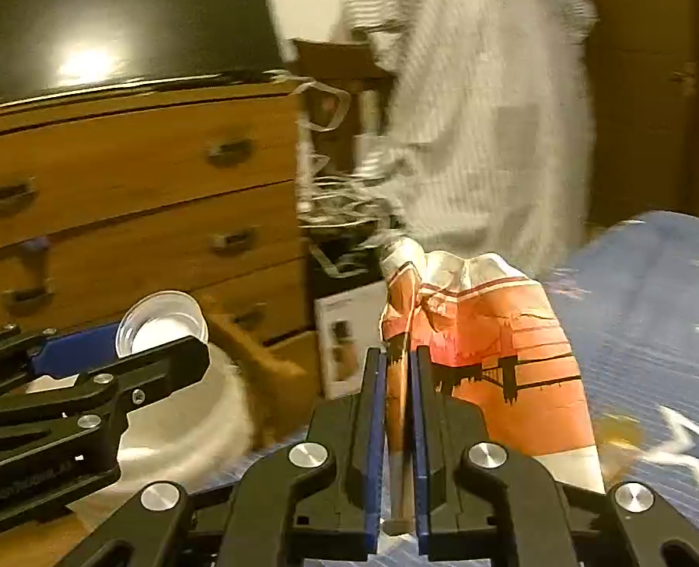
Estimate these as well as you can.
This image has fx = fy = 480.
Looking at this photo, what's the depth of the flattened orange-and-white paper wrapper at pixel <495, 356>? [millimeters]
~123 millimetres
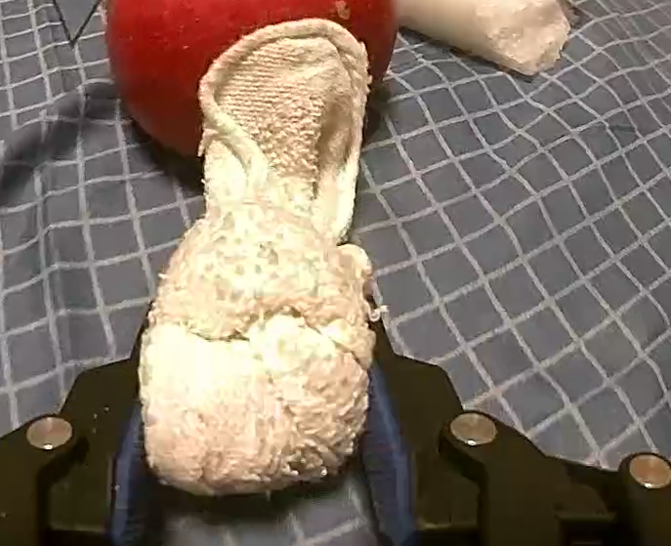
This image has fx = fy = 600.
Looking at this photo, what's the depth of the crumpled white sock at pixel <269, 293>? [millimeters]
~92 millimetres
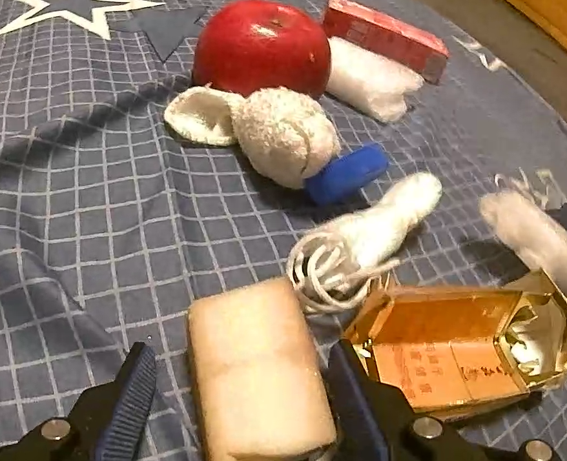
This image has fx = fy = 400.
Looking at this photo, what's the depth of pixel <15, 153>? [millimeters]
~142 millimetres
